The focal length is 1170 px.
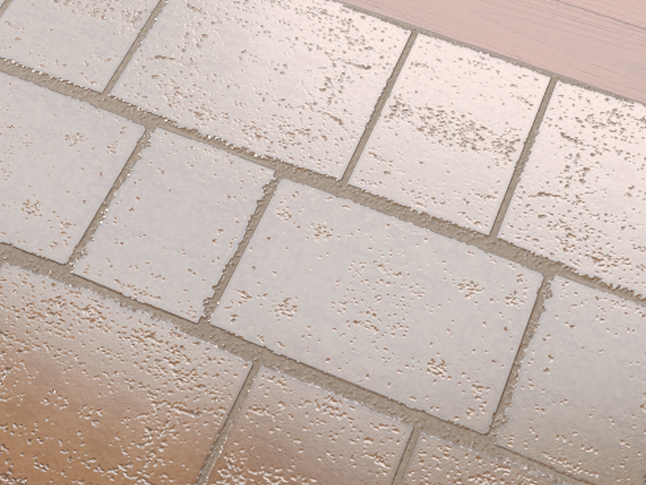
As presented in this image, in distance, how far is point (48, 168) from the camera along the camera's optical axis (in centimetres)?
224

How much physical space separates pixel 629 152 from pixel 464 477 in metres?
0.76

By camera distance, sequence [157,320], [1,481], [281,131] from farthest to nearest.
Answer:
[281,131]
[157,320]
[1,481]

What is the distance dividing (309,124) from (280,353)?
19.6 inches

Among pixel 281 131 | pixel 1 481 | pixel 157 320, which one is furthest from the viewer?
pixel 281 131

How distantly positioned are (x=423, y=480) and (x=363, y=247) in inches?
17.9

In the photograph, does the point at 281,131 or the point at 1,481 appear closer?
the point at 1,481

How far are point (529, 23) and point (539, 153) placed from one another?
329mm

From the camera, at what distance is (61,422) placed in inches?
78.6

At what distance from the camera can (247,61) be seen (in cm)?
239

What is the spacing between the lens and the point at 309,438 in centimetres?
201

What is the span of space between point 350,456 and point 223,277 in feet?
1.34

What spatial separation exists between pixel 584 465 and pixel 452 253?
0.45 meters

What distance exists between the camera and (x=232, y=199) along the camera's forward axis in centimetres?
223

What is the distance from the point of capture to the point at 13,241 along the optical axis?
216 centimetres

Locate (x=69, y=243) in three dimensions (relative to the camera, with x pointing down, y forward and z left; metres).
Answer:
(0.00, 2.17, 0.48)

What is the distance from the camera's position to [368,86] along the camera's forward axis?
2377mm

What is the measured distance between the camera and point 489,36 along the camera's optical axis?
2.45 meters

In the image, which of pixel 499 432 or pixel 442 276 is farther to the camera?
pixel 442 276

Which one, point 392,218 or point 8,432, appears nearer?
point 8,432

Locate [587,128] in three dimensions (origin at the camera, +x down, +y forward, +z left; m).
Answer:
(-0.23, 2.35, -0.52)

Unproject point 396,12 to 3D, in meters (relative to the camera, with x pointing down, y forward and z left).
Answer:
(-0.49, 2.47, -0.15)

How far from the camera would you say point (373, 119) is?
2.34 meters
